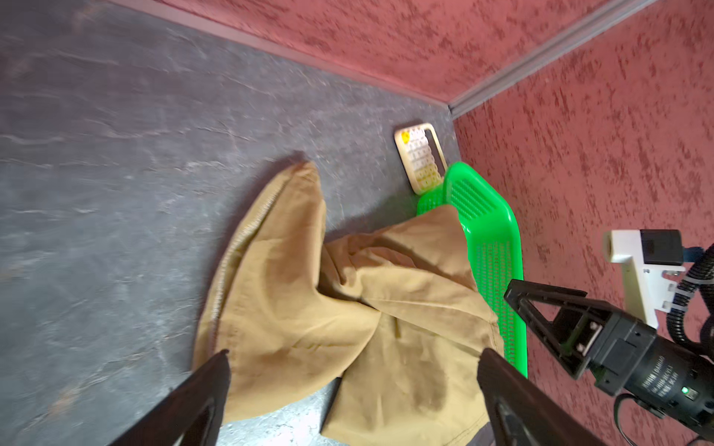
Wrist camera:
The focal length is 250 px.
The khaki shorts at (309, 301) lies roughly 0.194 m from the fingertips.
